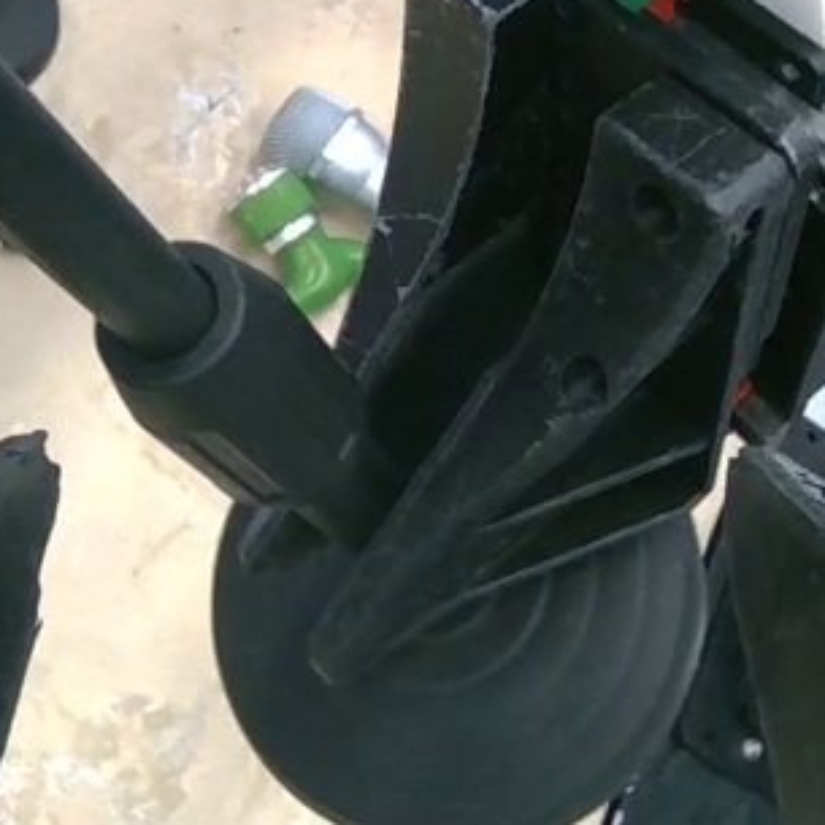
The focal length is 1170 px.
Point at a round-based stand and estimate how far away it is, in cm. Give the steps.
Pixel: (504, 726)
Edge pixels: (223, 680), (686, 689)
Size in the image = √((686 − 223)² + (689 − 680)²) = 463 px
Physical size ≈ 9.6 cm
Distance = focal length × physical size / size in the image = 1170 × 9.6 / 463 = 24.3 cm
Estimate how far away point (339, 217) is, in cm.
59.1
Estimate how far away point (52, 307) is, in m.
0.525
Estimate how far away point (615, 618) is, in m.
0.235
